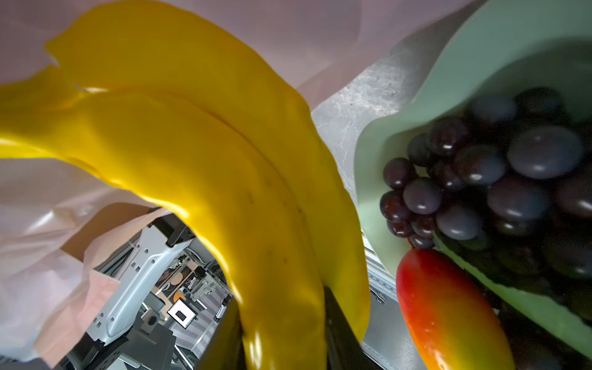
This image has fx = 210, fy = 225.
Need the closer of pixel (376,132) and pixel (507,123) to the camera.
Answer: pixel (507,123)
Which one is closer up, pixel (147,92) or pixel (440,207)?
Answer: pixel (147,92)
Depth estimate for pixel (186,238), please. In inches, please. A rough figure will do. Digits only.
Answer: 13
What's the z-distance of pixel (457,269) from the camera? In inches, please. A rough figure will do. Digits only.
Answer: 5
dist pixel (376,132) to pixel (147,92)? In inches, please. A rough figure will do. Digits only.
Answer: 4
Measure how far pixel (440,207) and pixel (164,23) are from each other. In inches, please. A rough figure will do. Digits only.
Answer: 5
